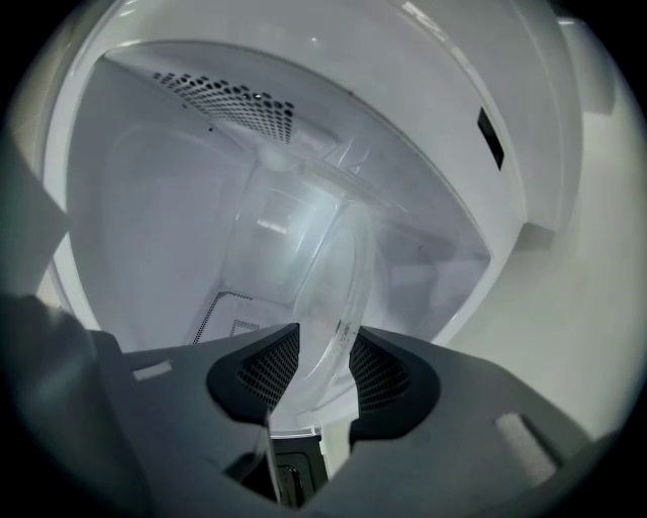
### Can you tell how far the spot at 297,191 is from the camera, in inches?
Approx. 10.8 in.

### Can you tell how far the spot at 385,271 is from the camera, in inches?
Approx. 5.4 in.

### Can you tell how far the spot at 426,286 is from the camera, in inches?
Approx. 3.6 in.

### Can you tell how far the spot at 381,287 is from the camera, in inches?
Approx. 5.4 in.

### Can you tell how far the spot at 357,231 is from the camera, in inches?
Approx. 8.3 in.

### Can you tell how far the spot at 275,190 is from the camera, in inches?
Approx. 10.4 in.

